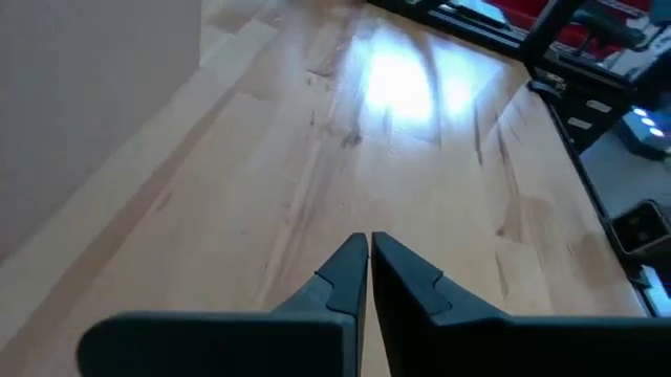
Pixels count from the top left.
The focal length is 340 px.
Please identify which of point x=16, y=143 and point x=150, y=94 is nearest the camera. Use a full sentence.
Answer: In the depth comparison of point x=16, y=143 and point x=150, y=94, the closer one is point x=16, y=143.
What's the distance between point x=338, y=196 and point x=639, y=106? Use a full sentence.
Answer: A string stretched from point x=338, y=196 to point x=639, y=106 would measure 653 millimeters.
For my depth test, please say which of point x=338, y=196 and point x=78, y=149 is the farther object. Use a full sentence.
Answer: Of the two, point x=338, y=196 and point x=78, y=149, the farther is point x=338, y=196.
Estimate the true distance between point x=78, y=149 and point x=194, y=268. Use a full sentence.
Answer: The real-world distance between point x=78, y=149 and point x=194, y=268 is approximately 108 millimeters.
